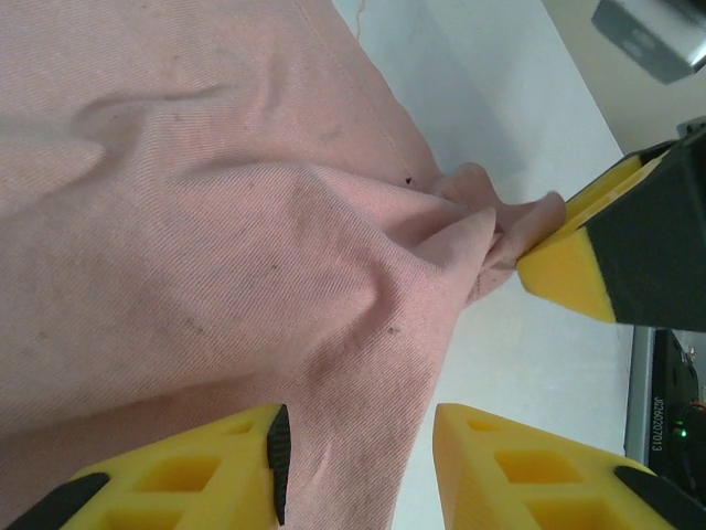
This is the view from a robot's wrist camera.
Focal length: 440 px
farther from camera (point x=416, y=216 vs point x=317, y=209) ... point x=416, y=216
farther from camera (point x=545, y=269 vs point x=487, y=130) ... point x=487, y=130
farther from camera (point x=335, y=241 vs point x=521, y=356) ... point x=521, y=356
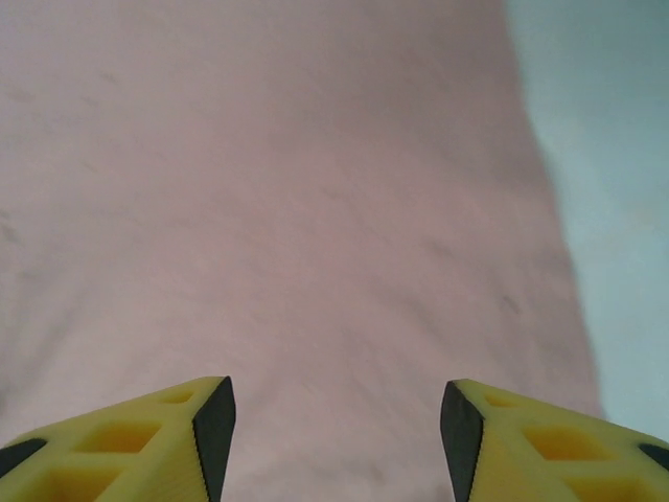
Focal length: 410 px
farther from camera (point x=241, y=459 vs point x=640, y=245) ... point x=241, y=459
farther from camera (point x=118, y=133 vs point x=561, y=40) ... point x=118, y=133
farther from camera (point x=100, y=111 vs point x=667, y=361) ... point x=100, y=111
